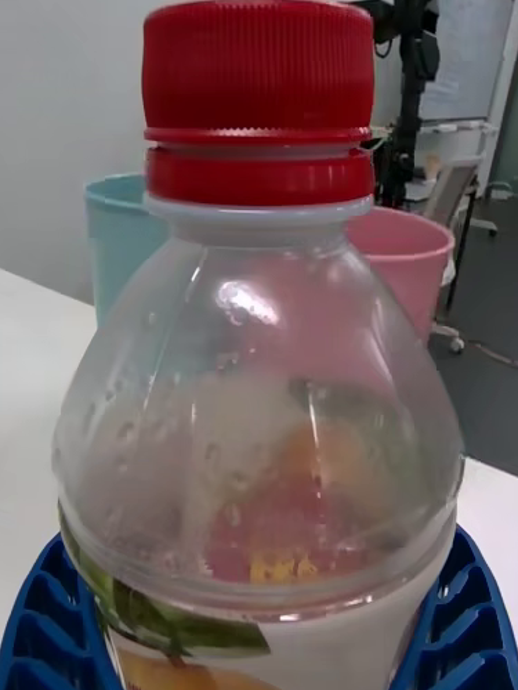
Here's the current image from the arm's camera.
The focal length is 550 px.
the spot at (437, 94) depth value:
3373 millimeters
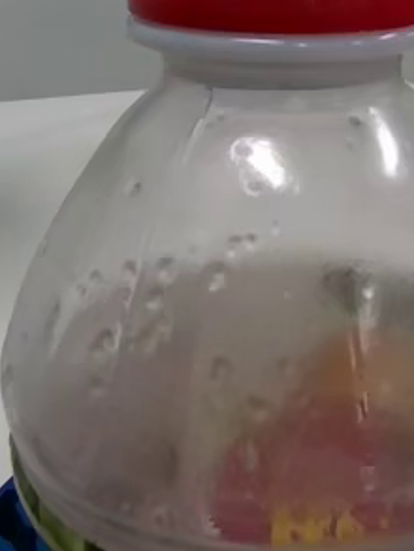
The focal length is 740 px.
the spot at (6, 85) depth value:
1274 millimeters
